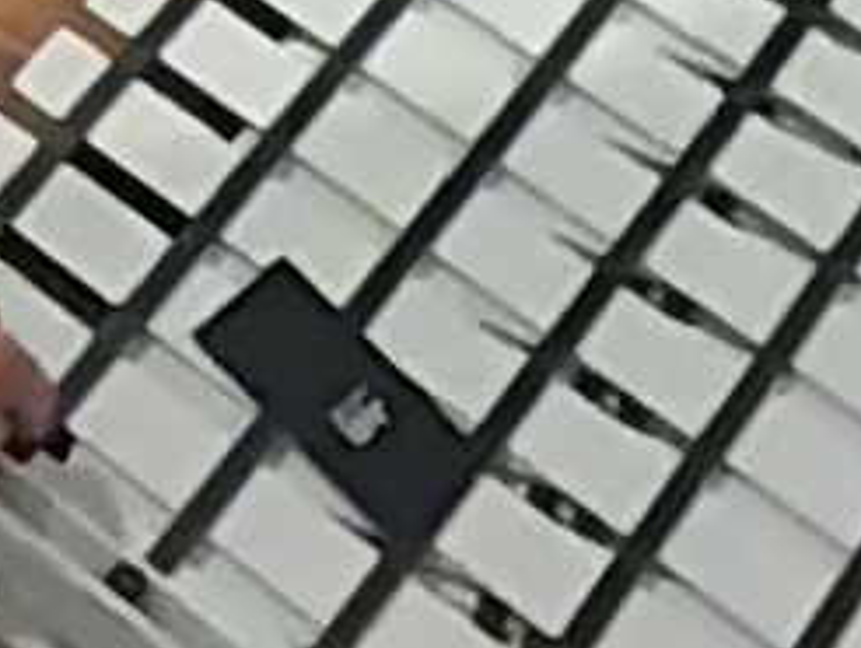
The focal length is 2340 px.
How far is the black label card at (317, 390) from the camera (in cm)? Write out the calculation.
Edges: (236, 293), (449, 514)
Actual span ≈ 9.3 cm
Span in pixels = sqrt((449 - 236)^2 + (514 - 293)^2) = 307 px
Depth = focal length * actual span / span in pixels = 2340 * 9.3 / 307 = 70.9 cm
